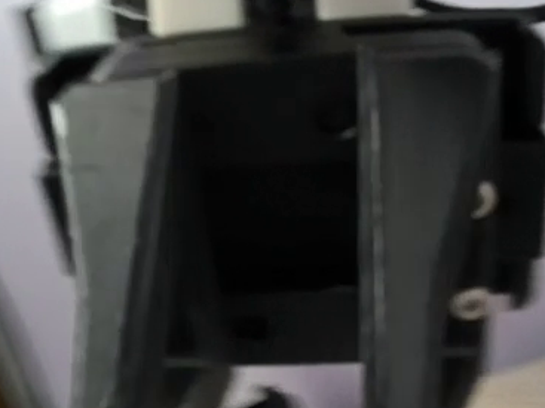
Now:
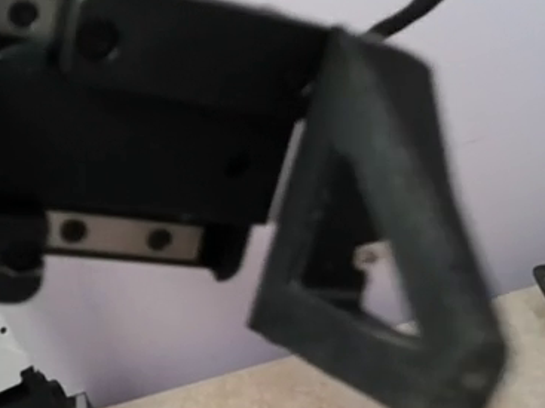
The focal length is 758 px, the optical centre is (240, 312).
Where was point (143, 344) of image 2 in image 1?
hidden
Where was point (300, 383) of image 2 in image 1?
[528, 393]
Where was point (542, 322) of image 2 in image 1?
out of view
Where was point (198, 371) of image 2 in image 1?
hidden
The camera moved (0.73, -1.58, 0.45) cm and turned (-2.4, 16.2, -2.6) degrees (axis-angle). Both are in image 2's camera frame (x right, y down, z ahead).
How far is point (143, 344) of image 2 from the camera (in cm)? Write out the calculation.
Same point in image 1: hidden, so can't triangulate
Estimated depth ≈ 82.9 cm
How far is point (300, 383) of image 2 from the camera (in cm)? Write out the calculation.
Same point in image 1: (528, 393)
Lens distortion: too large to triangulate
Estimated depth ≈ 77.4 cm
